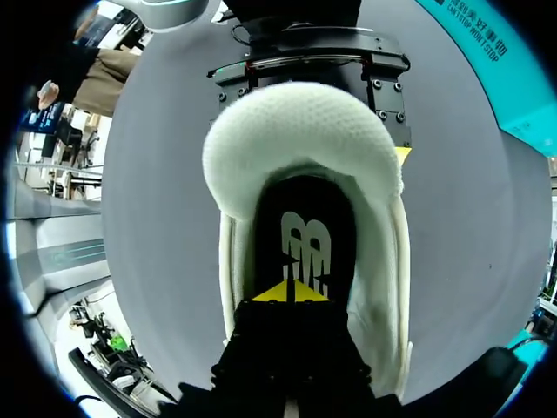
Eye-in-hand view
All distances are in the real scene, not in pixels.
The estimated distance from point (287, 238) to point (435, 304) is 16.4 centimetres.
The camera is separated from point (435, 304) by 12.3 centimetres.
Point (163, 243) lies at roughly 17.0 centimetres from the camera.
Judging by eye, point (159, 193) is 16.8 centimetres from the camera.
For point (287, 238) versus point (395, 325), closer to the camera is point (395, 325).
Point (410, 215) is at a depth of 12.6 centimetres.
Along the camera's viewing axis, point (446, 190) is 11.8 centimetres out.
